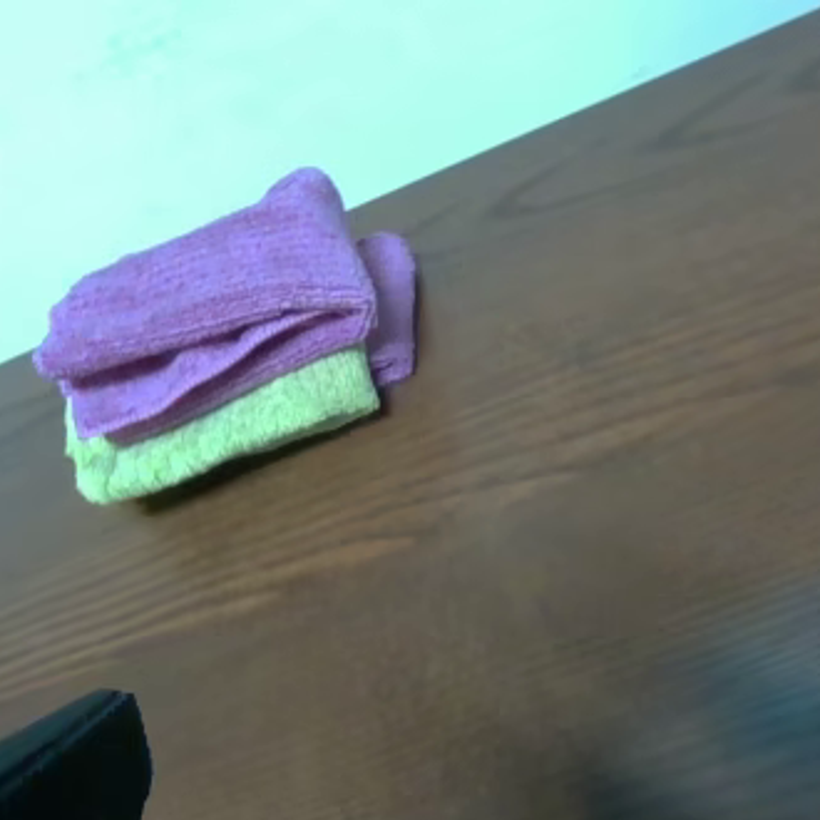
Operator check: the purple cloth located at [227, 306] left or right of TCP? Format: JSON Answer: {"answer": "left"}
What's the sideways correction so the jaws line up with the lime-green microfiber cloth located at [319, 396] (mm)? Format: JSON Use signs: + is right. Answer: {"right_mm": -87}
Project the fingertip-to-purple cloth located at [227, 306] vector onto the approach axis: how long is it (mm)? Format: JSON Answer: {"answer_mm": 274}
Measured only along the gripper's pointing direction, how far away from the fingertips is the lime-green microfiber cloth located at [319, 396] (mm)? Format: JSON Answer: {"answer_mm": 277}
